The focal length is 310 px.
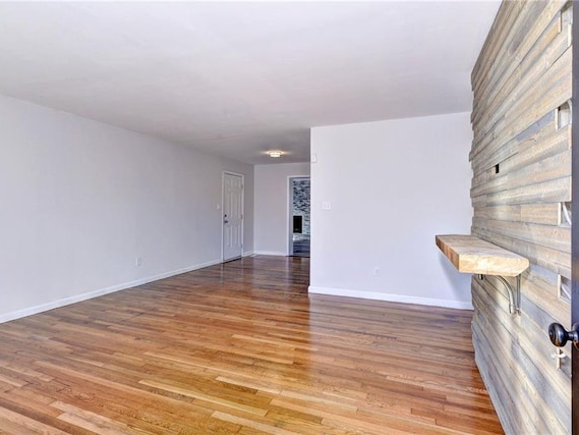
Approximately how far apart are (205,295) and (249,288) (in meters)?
0.68

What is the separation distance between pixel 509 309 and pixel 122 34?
275 centimetres

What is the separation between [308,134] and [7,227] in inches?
149

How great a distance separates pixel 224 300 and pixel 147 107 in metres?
2.49

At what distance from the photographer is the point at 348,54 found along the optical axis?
228 centimetres

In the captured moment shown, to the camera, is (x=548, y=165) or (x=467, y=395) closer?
(x=548, y=165)

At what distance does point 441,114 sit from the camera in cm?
370

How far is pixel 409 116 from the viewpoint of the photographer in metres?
3.78

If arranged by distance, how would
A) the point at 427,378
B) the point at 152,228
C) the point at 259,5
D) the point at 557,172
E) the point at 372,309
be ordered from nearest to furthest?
the point at 557,172 < the point at 259,5 < the point at 427,378 < the point at 372,309 < the point at 152,228

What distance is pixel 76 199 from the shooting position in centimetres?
390

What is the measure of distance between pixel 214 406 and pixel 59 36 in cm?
257

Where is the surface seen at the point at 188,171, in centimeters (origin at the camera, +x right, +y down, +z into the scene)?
(-188, -85, 580)

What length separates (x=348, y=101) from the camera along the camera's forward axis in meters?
3.24

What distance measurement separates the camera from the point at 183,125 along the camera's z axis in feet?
14.0

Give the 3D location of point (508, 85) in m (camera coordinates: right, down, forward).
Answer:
(1.12, -0.68, 1.57)

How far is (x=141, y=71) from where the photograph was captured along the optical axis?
8.44 ft

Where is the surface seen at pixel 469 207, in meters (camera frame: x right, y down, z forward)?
(2.14, -0.12, 3.65)

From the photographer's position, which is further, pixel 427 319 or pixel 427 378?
pixel 427 319

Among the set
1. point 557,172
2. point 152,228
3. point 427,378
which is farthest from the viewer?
point 152,228

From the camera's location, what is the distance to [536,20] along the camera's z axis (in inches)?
47.4

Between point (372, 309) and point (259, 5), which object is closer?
point (259, 5)

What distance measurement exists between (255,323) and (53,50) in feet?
9.30

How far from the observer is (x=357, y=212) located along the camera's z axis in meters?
4.12
